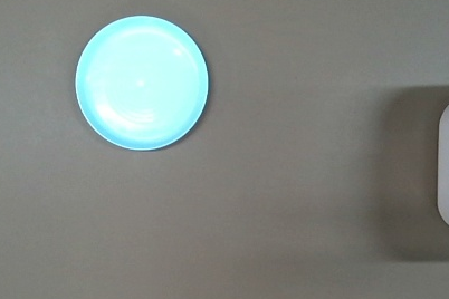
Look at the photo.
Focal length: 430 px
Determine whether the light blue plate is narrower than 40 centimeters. yes
